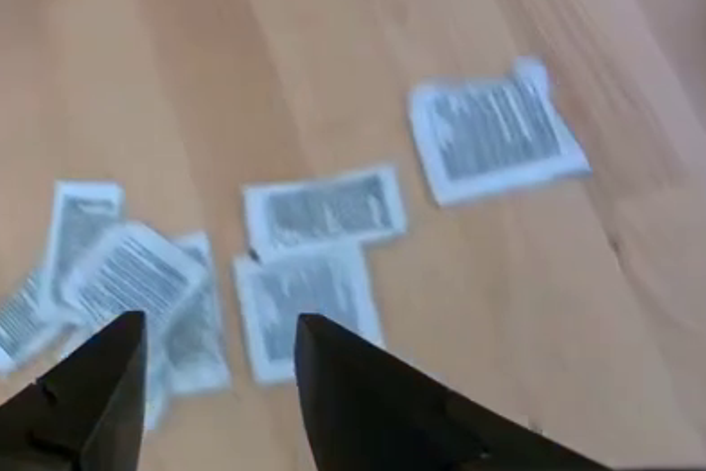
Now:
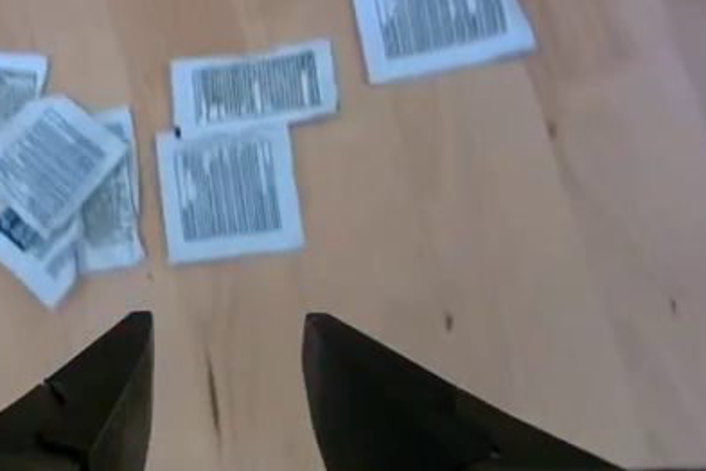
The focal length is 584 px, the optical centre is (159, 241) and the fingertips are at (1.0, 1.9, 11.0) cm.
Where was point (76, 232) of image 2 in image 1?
[162, 356]
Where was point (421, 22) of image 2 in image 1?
[478, 147]
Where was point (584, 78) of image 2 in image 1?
[640, 194]
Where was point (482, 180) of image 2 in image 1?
[555, 296]
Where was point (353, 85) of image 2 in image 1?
[419, 207]
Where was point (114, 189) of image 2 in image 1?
[196, 313]
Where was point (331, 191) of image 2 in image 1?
[410, 309]
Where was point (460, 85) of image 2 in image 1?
[522, 204]
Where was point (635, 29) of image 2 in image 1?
[682, 148]
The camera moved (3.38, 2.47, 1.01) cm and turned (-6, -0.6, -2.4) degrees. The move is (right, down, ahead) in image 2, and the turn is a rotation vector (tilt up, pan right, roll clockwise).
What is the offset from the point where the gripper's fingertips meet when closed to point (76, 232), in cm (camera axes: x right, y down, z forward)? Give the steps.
Match in image 1: (162, 356)
Lens distortion: small
Corrected for the turn = (162, 356) rotated by (6, 0.6, 2.4) degrees = (165, 294)
Shift in x = 165 - 76 = 89 px
Pixels from centre = 165 - 159 = 6 px
Depth = (focal length × move right - pixels from centre × move ahead) / shift = (584 × 3.38 - 6 × 1.01) / 89 = (1973.92 - 6.06) / 89 = 1967.86 / 89 = 22.1 cm
Right of the camera = (x - centre x) × depth / focal length = (76 - 159) × 22.1 / 584 = -3.1 cm
Down from the camera = (y - centre y) × depth / focal length = (232 - 241) × 22.1 / 584 = -0.3 cm
Offset = (right, down, depth) - fingertips = (-3.1, -0.3, 22.1) - (1.0, 1.9, 11.0) = (-4.1, -2.2, 11.1) cm
Would the fingertips close on that exact spot? no
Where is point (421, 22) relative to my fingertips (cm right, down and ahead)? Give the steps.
Match in image 1: (478, 147)
Lens distortion: small
Corrected for the turn = (478, 147) rotated by (6, 0.6, 2.4) degrees = (498, 96)
Shift in x = 498 - 421 = 77 px
Pixels from centre = 498 - 159 = 339 px
Depth = (focal length × move right - pixels from centre × move ahead) / shift = (584 × 3.38 - 339 × 1.01) / 77 = (1973.92 - 342.39) / 77 = 1631.53 / 77 = 21.2 cm
Right of the camera = (x - centre x) × depth / focal length = (421 - 159) × 21.2 / 584 = 9.5 cm
Down from the camera = (y - centre y) × depth / focal length = (22 - 241) × 21.2 / 584 = -8.0 cm
Offset = (right, down, depth) - fingertips = (9.5, -8.0, 21.2) - (1.0, 1.9, 11.0) = (8.5, -9.9, 10.2) cm
Would the fingertips close on that exact spot? no
